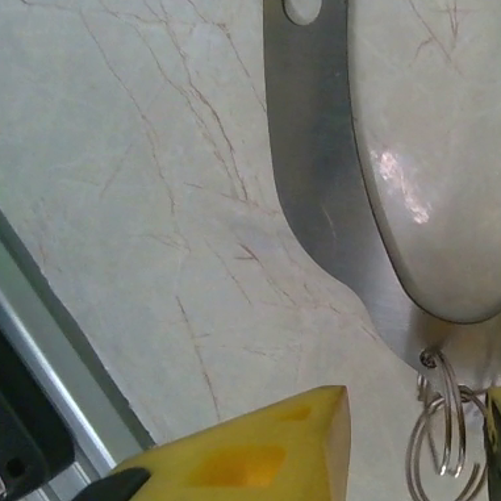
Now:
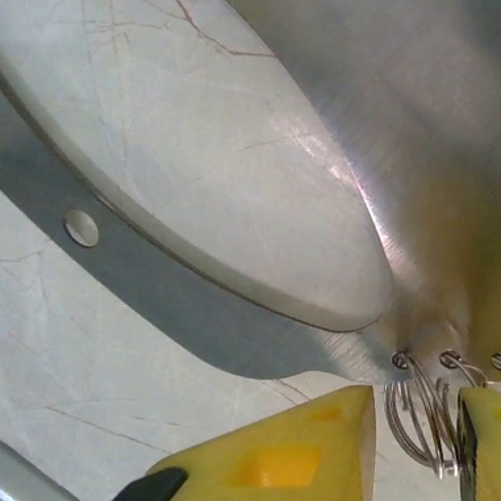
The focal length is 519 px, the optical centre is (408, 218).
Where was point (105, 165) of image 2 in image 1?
out of view
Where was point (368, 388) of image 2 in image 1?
on the gripper
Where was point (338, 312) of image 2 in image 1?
moved
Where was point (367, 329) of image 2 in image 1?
moved
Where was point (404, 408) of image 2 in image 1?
moved
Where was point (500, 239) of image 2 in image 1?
moved
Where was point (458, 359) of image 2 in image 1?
moved
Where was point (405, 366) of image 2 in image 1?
moved
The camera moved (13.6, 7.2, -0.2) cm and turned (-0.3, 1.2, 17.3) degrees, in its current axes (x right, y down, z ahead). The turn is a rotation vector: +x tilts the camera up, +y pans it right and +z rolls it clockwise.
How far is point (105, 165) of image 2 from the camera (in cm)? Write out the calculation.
Match in image 1: out of view, so can't triangulate
Depth by eye ≈ 10.8 cm
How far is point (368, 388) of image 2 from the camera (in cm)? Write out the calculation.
Match in image 1: it moves with the camera, so can't triangulate
Depth by eye ≈ 8.8 cm
